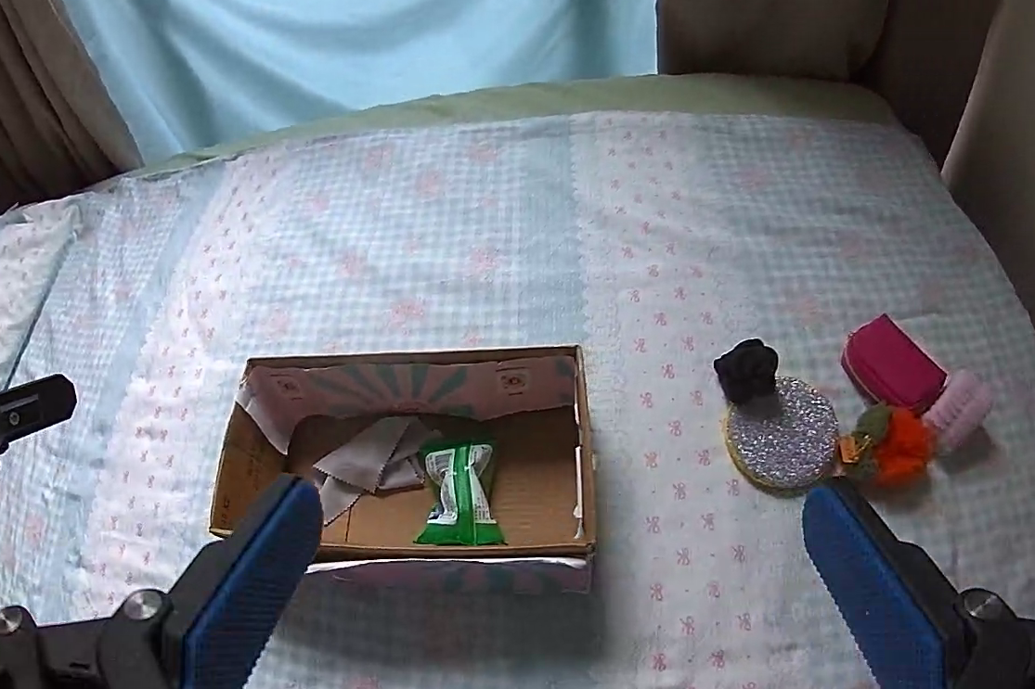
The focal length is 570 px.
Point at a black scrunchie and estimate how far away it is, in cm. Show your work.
Pixel: (745, 370)
Opposite edges: (719, 382), (778, 359)
Size in pixels = √((778 − 719)² + (382 − 359)²) = 63 px
Physical size ≈ 5.6 cm
Depth = focal length × physical size / size in pixels = 570 × 5.6 / 63 = 50.7 cm
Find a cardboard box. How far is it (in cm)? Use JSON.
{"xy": [523, 399], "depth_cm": 50.7}
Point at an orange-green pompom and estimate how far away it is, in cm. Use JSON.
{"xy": [906, 449], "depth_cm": 41.3}
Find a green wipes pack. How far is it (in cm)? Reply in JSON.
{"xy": [452, 465], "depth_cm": 46.8}
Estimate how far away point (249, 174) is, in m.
0.811
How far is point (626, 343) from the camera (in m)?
0.569
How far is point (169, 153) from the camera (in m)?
1.135
